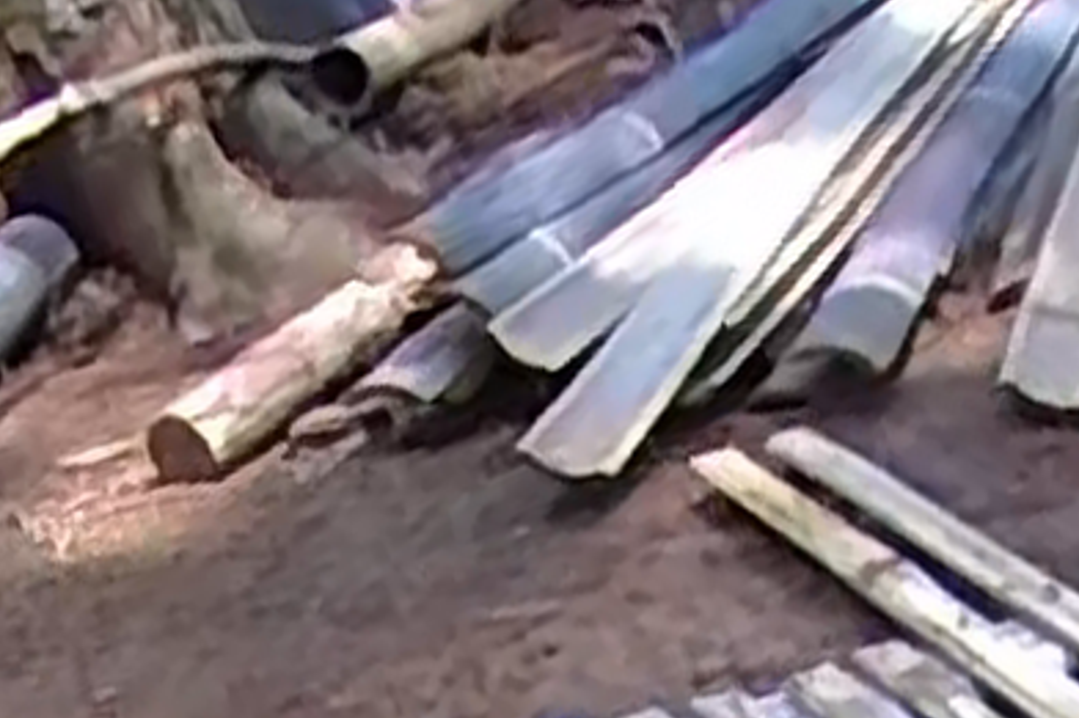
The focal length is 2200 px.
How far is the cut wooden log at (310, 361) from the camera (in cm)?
152.1
